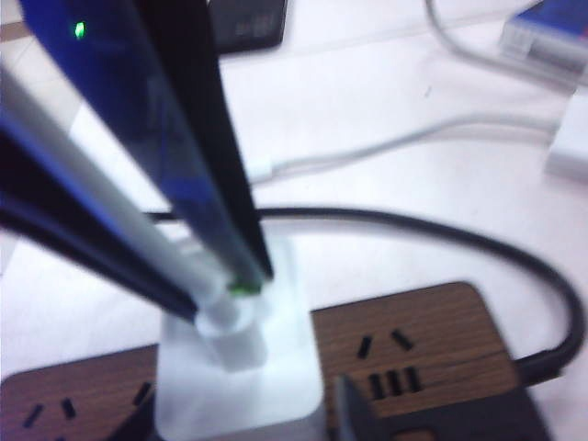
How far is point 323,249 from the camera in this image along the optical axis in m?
0.23

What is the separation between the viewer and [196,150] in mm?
75

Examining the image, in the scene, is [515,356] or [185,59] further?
[515,356]

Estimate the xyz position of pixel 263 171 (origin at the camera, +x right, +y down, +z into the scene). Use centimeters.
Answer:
(-2.3, -3.1, 26.9)

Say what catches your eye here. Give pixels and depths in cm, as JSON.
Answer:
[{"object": "charger", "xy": [240, 377], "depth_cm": 8.3}]

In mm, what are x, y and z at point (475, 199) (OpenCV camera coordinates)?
(99, -11, 236)

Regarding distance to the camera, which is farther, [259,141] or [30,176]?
[259,141]

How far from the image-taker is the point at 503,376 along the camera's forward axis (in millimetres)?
145

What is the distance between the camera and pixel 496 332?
15.5 cm

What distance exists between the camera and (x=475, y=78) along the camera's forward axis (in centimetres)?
31.1

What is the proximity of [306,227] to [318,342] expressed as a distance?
92mm

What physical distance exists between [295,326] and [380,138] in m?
0.22

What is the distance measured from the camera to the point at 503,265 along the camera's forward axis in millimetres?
207

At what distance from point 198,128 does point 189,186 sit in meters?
0.01

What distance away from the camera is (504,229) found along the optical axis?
0.724 feet

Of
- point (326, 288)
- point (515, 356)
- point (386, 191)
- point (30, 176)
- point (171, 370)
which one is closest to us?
point (30, 176)

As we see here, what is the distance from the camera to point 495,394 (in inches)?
5.57

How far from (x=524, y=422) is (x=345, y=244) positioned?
0.387 ft
